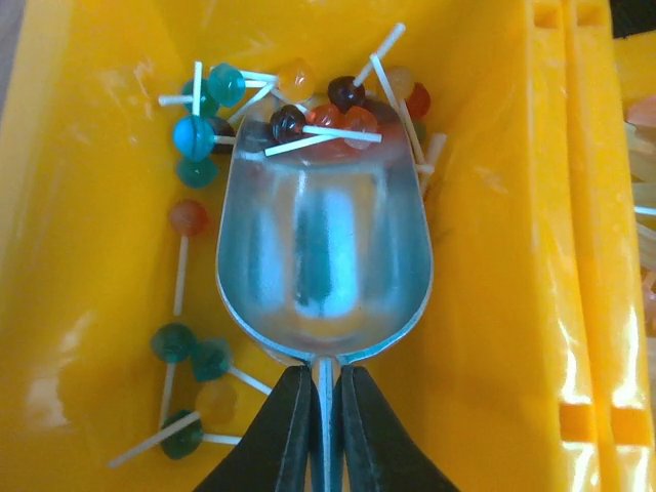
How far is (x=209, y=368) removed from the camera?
0.140 metres

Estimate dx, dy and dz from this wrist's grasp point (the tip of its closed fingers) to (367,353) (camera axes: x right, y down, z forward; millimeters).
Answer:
(10, -9, 1)

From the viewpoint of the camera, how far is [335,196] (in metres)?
0.130

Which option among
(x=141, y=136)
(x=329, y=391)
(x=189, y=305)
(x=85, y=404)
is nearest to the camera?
(x=329, y=391)

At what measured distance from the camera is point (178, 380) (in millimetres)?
143

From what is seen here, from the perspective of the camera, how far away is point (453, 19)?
117mm

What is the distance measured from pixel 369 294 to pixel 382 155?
0.047 metres

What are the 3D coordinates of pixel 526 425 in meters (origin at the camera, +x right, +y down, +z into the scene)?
(0.041, 0.036, 0.080)

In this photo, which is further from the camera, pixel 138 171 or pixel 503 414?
pixel 138 171

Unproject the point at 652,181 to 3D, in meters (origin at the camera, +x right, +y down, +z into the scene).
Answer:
(0.135, -0.027, 0.162)

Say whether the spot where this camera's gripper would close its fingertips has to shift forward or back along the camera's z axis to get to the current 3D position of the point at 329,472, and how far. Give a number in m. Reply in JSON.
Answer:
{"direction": "back", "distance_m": 0.020}

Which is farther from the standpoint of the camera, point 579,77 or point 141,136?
point 141,136

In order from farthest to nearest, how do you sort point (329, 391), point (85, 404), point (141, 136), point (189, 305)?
point (189, 305)
point (141, 136)
point (85, 404)
point (329, 391)

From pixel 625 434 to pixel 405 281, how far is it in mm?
56

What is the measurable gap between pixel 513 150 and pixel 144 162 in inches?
4.28

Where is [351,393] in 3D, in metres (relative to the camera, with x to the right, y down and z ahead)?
(0.005, 0.028, 0.077)

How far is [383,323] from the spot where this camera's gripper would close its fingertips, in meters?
0.023

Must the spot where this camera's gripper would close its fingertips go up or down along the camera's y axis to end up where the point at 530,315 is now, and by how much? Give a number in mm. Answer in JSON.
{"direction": "up", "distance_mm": 21}

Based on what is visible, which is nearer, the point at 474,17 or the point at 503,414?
the point at 503,414

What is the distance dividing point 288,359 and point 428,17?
108 mm

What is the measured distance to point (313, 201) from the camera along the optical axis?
0.129 metres

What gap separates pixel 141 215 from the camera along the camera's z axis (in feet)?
0.427

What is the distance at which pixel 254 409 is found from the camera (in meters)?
0.142

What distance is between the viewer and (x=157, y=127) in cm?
13.5

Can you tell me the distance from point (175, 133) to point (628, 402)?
0.144 metres

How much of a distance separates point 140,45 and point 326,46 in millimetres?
59

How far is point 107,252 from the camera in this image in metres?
0.113
